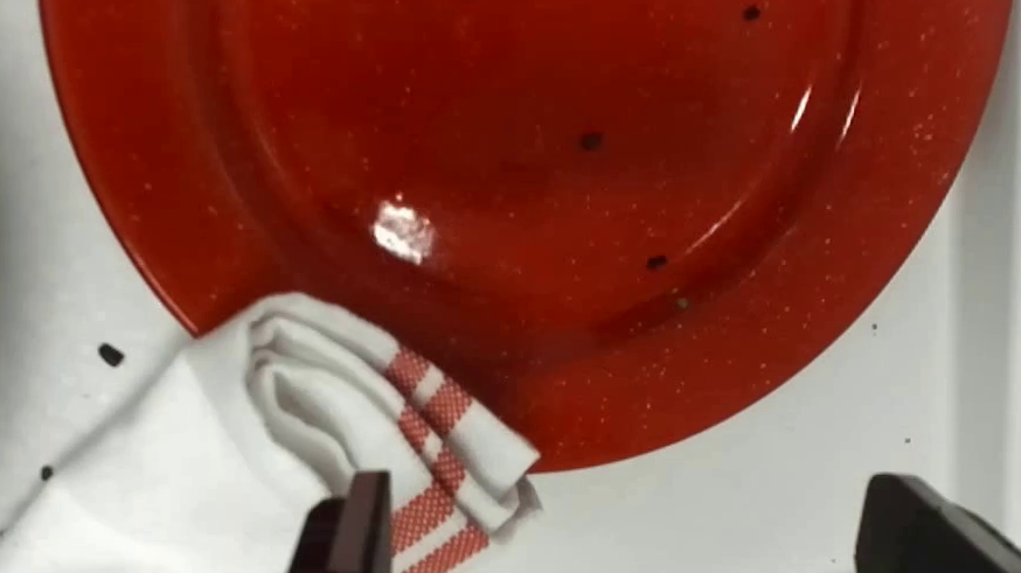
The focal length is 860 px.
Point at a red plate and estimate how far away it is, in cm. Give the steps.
Pixel: (608, 181)
Edge pixels: (113, 226), (924, 226)
Size in pixels = 924 − 113 = 811 px
True size ≈ 24.1 cm
Distance = focal length × true size / size in pixels = 860 × 24.1 / 811 = 25.6 cm
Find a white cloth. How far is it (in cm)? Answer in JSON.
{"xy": [291, 403], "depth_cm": 24.4}
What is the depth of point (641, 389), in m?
0.275
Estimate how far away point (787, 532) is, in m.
0.325
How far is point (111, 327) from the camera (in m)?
0.258
